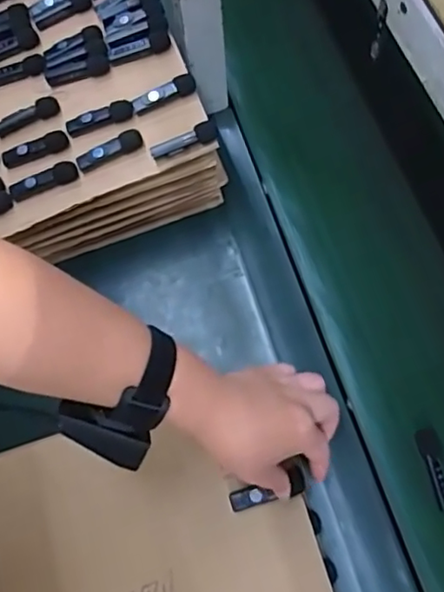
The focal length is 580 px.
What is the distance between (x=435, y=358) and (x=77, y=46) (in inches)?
22.88

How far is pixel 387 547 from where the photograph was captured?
0.562m

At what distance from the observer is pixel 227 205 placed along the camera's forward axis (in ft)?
2.098

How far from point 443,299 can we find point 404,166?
0.184 meters

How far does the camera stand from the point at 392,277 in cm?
78.4

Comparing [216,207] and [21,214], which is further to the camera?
[216,207]

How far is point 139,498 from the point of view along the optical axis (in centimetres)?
55.3

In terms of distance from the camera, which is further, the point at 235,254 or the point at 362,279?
the point at 362,279

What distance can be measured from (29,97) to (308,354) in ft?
1.260

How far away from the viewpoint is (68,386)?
1.307ft

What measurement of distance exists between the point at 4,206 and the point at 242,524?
35.4cm

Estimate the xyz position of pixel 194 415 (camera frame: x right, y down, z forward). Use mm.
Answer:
(-20, 82, 437)

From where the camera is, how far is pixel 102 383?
398mm

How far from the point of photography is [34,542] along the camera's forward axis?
0.549 meters

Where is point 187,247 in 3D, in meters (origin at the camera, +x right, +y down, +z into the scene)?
(-0.038, -0.055, 0.640)

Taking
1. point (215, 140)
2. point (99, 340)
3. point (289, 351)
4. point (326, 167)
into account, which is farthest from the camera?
point (326, 167)

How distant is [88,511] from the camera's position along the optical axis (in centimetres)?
55.3

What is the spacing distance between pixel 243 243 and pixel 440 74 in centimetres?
43.7

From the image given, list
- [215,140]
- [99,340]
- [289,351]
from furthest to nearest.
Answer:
[289,351], [215,140], [99,340]

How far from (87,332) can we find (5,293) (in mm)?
59

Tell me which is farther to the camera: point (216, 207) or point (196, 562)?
point (216, 207)

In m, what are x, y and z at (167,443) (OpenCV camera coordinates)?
(-0.050, 0.129, 0.557)

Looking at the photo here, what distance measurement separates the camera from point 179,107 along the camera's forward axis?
53.6 centimetres
